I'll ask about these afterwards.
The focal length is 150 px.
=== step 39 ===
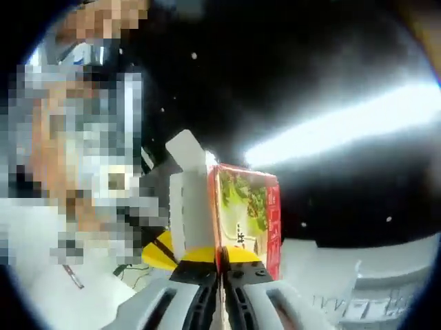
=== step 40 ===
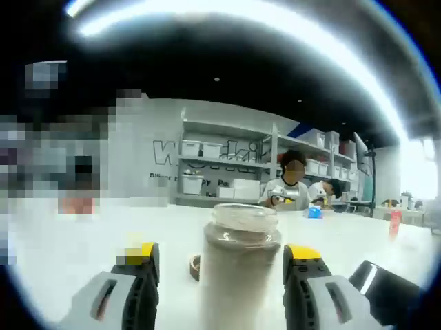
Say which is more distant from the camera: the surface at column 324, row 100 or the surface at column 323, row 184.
The surface at column 324, row 100.
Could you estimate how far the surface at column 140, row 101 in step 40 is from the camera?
Roughly 2.28m.
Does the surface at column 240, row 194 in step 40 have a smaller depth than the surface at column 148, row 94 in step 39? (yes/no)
Yes.
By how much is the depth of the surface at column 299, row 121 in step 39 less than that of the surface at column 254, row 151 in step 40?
1.41m.
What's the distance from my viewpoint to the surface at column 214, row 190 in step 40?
Roughly 2.67m.
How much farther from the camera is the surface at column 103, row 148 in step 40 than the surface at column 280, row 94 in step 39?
0.77m.
